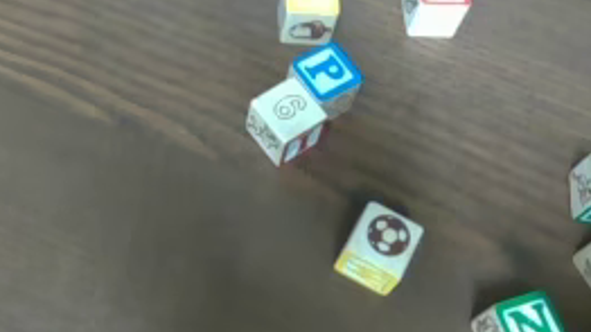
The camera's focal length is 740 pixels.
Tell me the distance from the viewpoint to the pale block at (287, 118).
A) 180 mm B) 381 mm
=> B
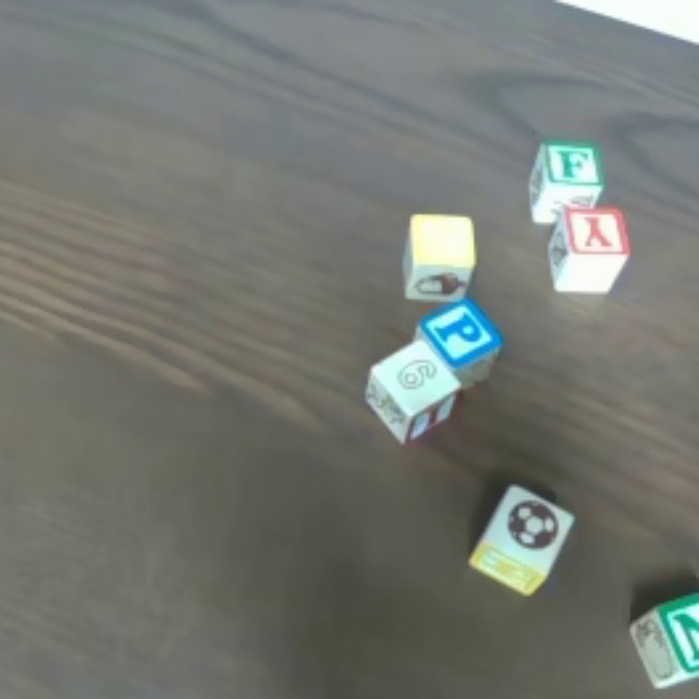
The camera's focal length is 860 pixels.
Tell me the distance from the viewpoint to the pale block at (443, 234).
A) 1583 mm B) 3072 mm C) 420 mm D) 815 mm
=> C
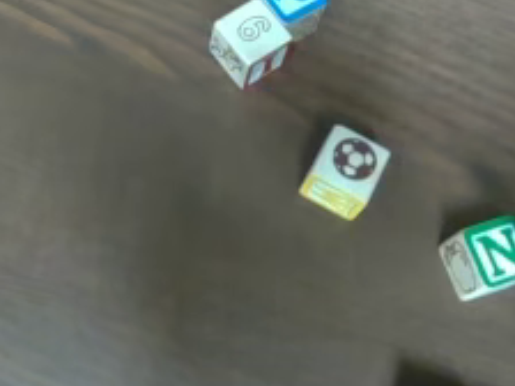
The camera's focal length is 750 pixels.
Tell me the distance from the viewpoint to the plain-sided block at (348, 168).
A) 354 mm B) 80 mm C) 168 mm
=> A
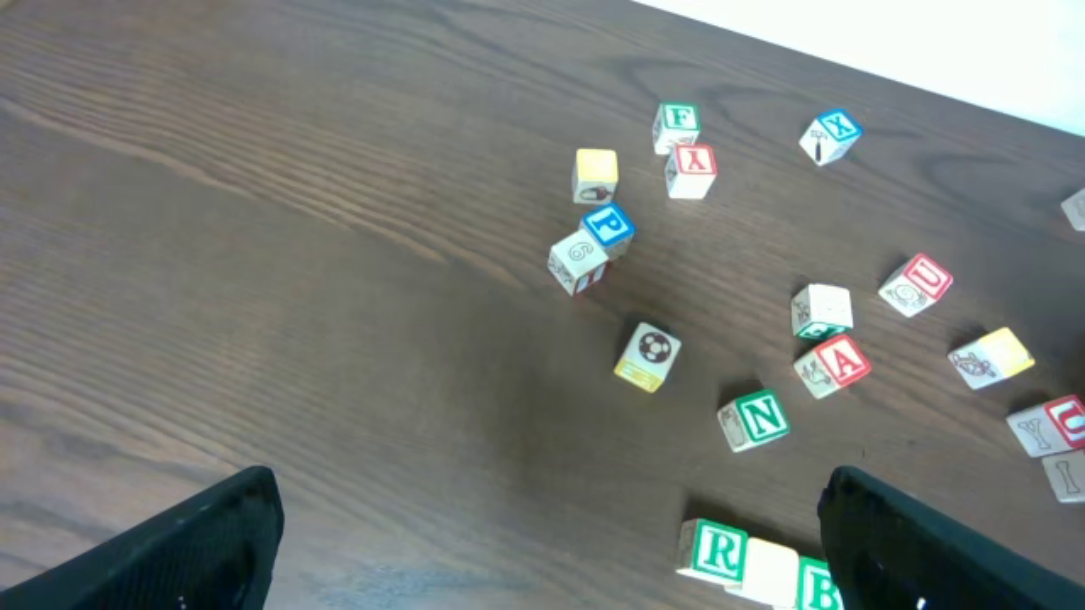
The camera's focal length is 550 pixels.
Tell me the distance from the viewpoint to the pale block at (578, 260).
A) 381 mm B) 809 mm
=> A
